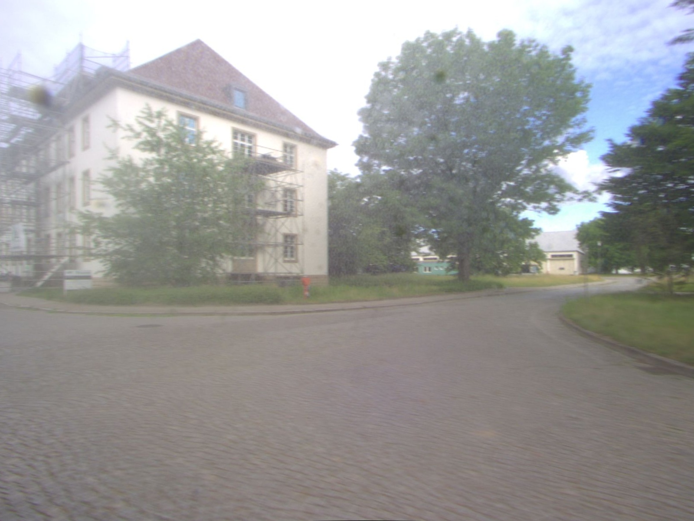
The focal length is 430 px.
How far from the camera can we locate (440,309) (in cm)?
1630

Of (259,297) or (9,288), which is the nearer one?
(259,297)

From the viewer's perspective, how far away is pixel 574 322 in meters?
12.0

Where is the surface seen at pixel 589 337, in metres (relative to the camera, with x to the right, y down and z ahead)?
(5.95, 1.83, 10.18)

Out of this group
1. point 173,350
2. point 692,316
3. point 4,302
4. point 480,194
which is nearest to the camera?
point 173,350

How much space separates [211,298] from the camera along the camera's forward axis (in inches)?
725

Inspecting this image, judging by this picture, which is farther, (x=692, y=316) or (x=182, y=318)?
(x=182, y=318)

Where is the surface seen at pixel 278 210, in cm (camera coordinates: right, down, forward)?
(-528, -371, 3330)

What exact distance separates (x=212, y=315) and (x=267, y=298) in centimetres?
345

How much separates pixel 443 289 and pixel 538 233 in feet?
37.4

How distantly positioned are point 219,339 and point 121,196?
597 inches

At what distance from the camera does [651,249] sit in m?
17.1

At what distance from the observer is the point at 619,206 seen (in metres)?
20.6

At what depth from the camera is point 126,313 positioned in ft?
54.4

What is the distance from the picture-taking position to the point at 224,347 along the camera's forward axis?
8496 mm

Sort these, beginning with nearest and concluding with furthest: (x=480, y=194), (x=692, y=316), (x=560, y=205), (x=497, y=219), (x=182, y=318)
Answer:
(x=692, y=316)
(x=182, y=318)
(x=560, y=205)
(x=480, y=194)
(x=497, y=219)

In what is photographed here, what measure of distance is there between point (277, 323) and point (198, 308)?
612 cm

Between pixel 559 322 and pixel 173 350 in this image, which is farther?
pixel 559 322

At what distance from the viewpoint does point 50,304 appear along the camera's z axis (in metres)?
19.4

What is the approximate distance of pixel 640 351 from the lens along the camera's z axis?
7945mm

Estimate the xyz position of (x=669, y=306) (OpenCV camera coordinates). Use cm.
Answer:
(1071, 148, 1368)

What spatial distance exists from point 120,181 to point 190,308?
8.50 meters

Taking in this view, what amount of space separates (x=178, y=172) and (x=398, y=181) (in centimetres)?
1418
